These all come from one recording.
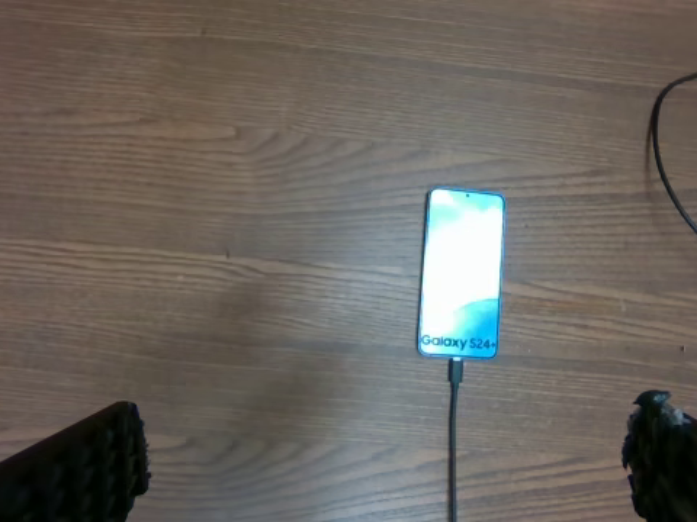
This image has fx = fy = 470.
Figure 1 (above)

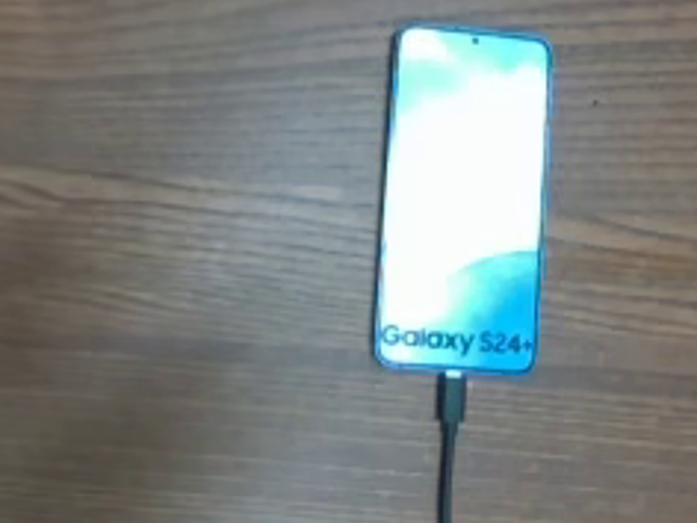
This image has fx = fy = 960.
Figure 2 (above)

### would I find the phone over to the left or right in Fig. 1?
right

